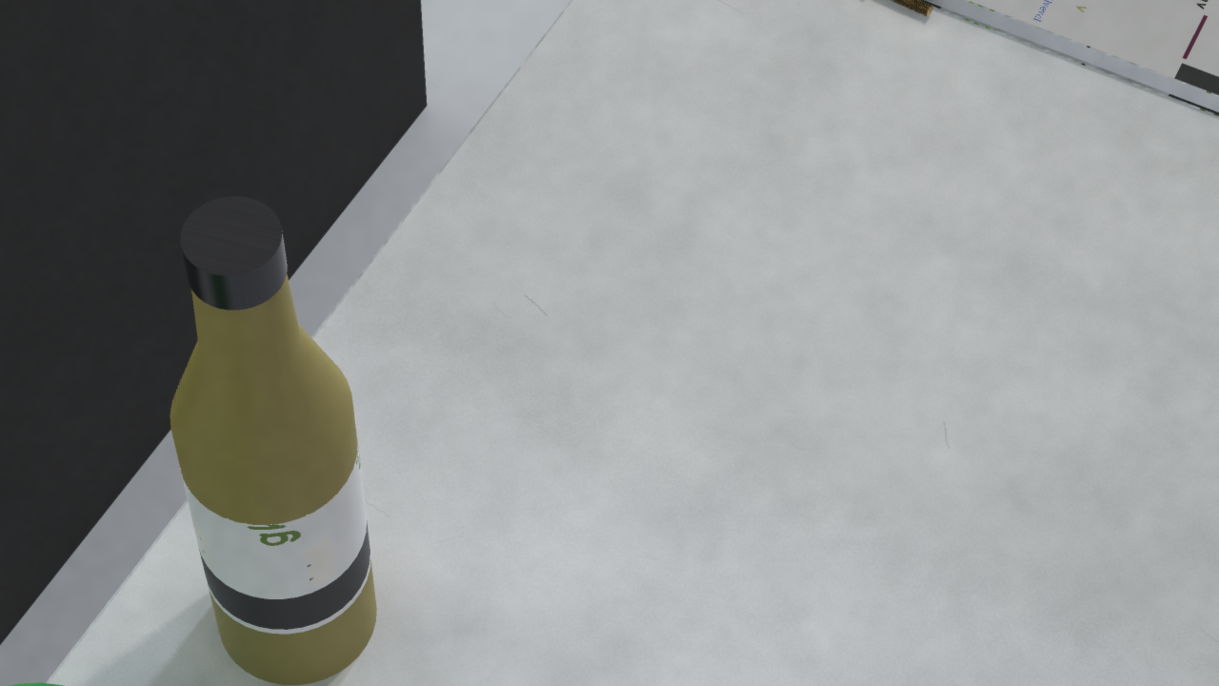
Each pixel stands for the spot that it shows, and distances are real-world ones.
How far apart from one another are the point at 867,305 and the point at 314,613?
0.927ft

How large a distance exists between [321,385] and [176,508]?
96.2 cm

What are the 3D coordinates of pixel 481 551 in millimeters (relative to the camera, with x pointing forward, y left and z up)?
(878, 50, -81)

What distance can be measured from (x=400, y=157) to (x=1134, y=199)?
96.0 centimetres

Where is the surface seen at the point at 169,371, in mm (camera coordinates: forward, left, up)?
(1654, 321, -20)

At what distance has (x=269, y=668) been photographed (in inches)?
32.79

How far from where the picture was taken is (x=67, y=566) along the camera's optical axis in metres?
1.626

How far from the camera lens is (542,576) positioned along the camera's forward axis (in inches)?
34.32

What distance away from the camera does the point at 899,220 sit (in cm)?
97.9

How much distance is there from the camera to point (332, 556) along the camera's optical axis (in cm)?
78.2

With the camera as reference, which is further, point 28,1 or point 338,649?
point 28,1

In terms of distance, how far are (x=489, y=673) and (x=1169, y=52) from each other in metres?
0.429

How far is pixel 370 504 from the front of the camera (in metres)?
0.889

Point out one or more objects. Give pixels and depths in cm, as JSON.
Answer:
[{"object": "bottle", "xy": [269, 458], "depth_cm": 72.4}]

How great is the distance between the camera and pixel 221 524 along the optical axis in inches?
29.71

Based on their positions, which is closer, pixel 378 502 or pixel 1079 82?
pixel 378 502

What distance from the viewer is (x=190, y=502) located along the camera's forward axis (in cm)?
76.5
